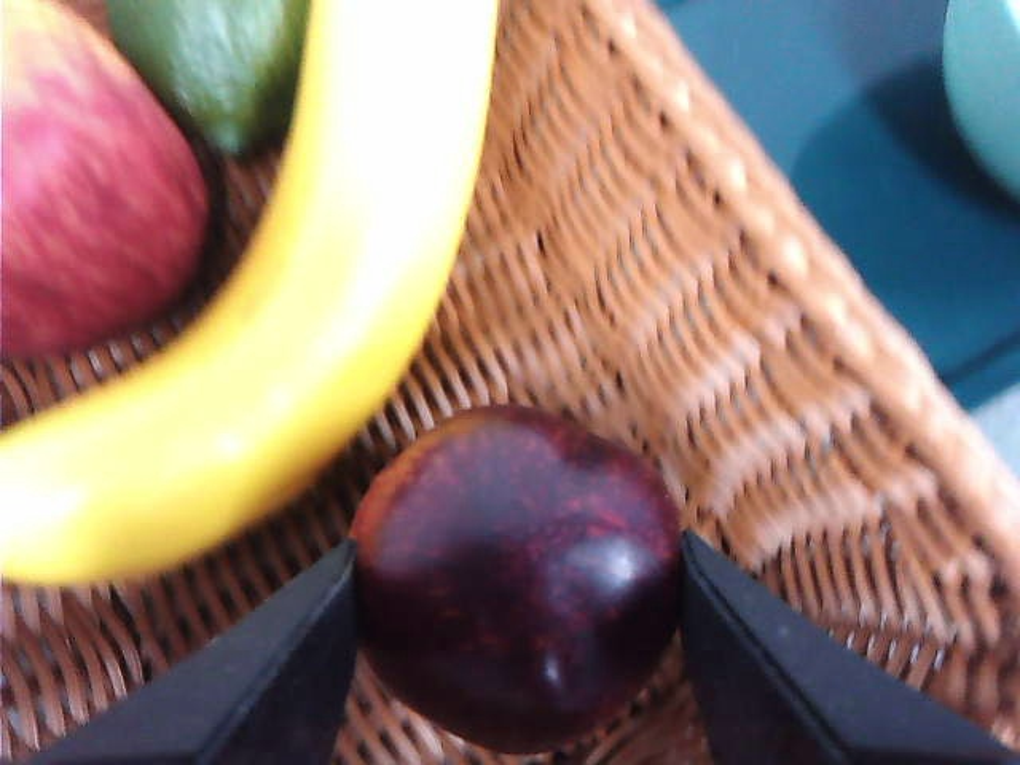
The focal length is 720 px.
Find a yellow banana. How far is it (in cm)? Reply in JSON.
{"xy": [321, 319], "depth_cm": 14.2}
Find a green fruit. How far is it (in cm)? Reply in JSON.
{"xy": [225, 54], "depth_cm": 16.0}
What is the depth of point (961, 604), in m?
0.127
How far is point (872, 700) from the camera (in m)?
0.074
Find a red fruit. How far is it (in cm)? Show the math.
Location: (88, 177)
Endpoints: (104, 35), (104, 338)
Size in the image = 338 - 35 = 303 px
Real size ≈ 6.0 cm
Depth = focal length · real size / size in the image = 720 · 6.0 / 303 = 14.3 cm
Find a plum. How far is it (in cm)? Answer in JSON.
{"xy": [518, 576], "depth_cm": 10.1}
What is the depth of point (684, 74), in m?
0.149
